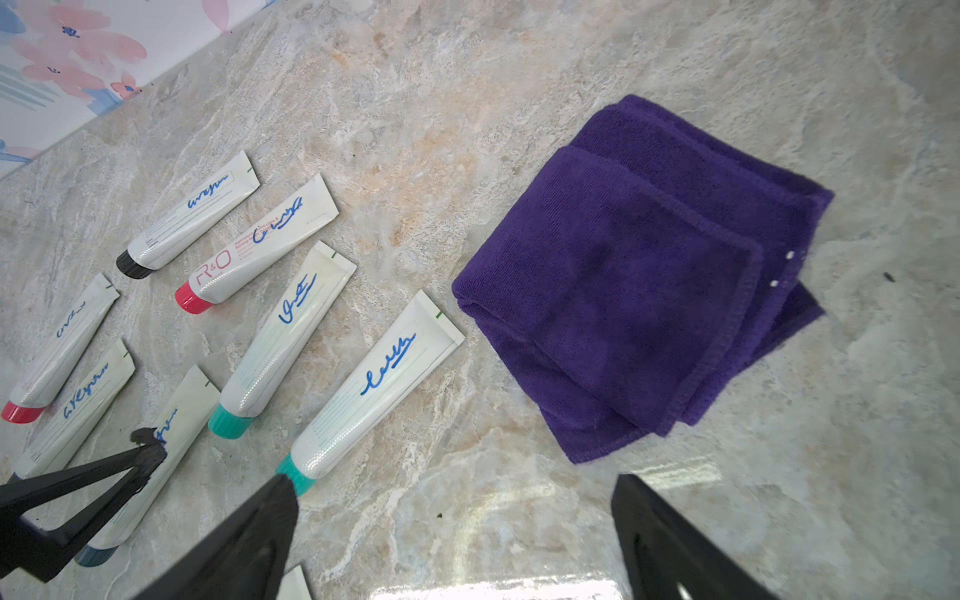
Suppose the picture is rotated 360 degrees. Which side of the gripper would the toothpaste tube located at (308,209) then be on, right or left?
left
If horizontal pixel positions are counted from the image's right edge, is the toothpaste tube located at (308,209)'s value larger or smaller than the gripper's?
larger
